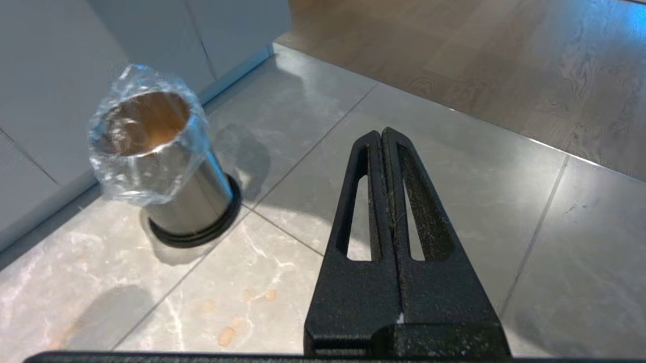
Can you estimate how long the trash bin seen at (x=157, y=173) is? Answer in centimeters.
36.9 centimeters
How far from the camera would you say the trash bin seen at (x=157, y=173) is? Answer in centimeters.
67.6 centimeters
